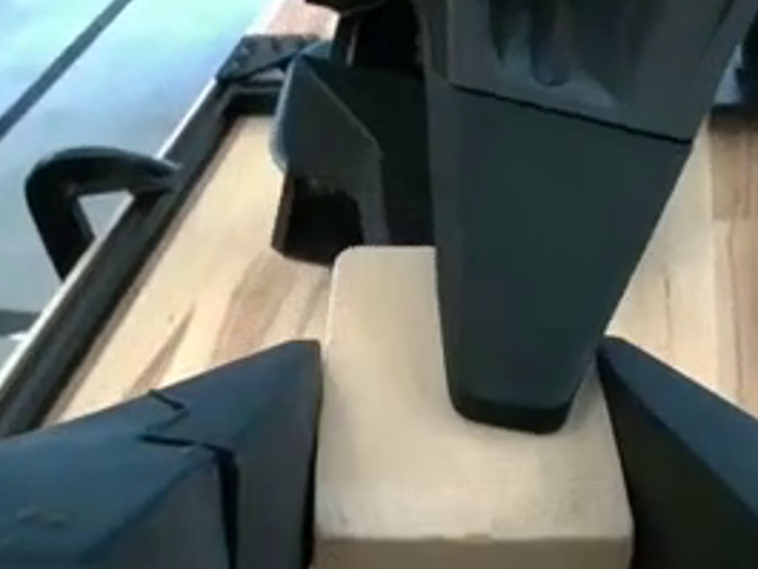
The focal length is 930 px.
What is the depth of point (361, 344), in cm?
10.5
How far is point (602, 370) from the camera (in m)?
0.097
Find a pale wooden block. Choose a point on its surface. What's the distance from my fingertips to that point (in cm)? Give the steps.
Where the fingertips would meet: at (446, 388), depth: about 11.0 cm
Pale wooden block: at (470, 513), depth: about 8.8 cm
Ahead = object depth - fingertip depth = 8.8 - 11.0 = -2.2 cm
Right of the fingertips: about 0.0 cm
Down from the fingertips: about 0.8 cm
Straight-line distance = sqrt(ahead^2 + right^2 + down^2) = sqrt((-2.2)^2 + 0.0^2 + 0.8^2) = 2.3 cm
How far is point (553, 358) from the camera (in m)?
0.092
